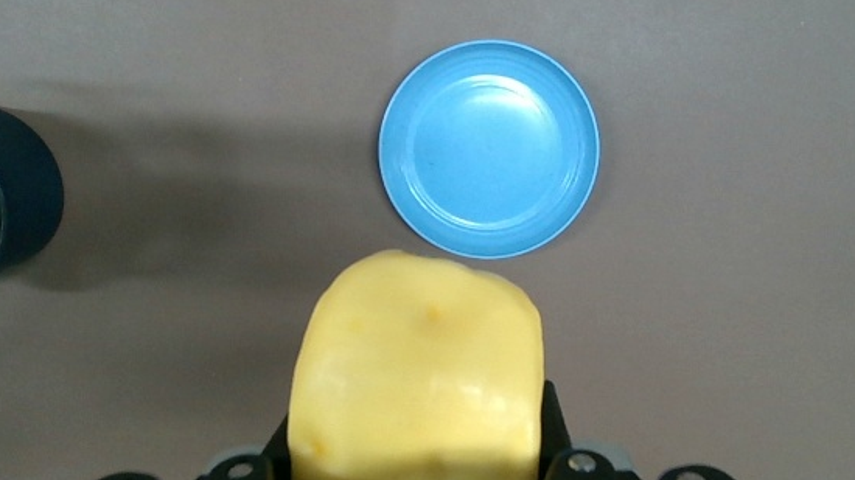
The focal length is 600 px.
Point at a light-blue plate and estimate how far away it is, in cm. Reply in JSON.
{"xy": [490, 134], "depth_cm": 55.4}
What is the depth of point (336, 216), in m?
0.572
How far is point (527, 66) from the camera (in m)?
0.540
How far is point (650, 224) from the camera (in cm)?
57.2
